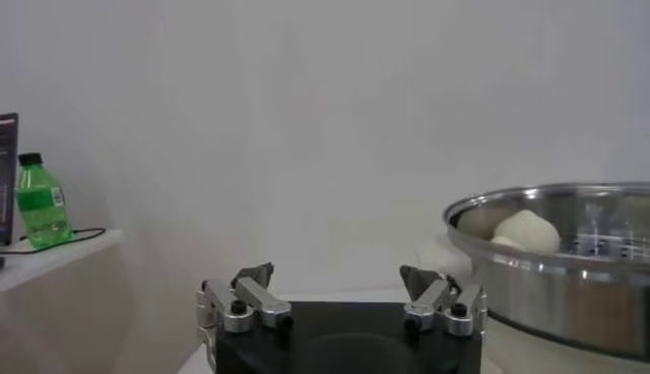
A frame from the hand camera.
Question: Is distance camera to the spot at <137, 137> smaller than 15 inches?
Options: No | Yes
Answer: No

Question: Could you tell me how far apart the spot at <576, 172> and the spot at <130, 273> really are?
Options: 336.0 inches | 79.9 inches | 163.9 inches | 39.0 inches
Answer: 39.0 inches

Question: How far away does the spot at <130, 273> sit from the point where this was shot?
Options: 19.9 inches | 32.1 inches
Answer: 32.1 inches

Question: Is the spot at <495, 239> nearer the camera than the spot at <289, 174>, or is it the reverse?
Options: the spot at <289, 174> | the spot at <495, 239>
Answer: the spot at <495, 239>

Question: Depth of the spot at <167, 292> from the viewer?
Options: 44.8 inches | 31.7 inches
Answer: 31.7 inches

Question: How far is the spot at <224, 241> from me, looking through this camera?
Options: 15.8 inches | 29.6 inches
Answer: 29.6 inches

Question: What's the 3D distance the spot at <167, 292> to the spot at <224, 241>?
Options: 14.6 inches | 8.4 inches
Answer: 8.4 inches

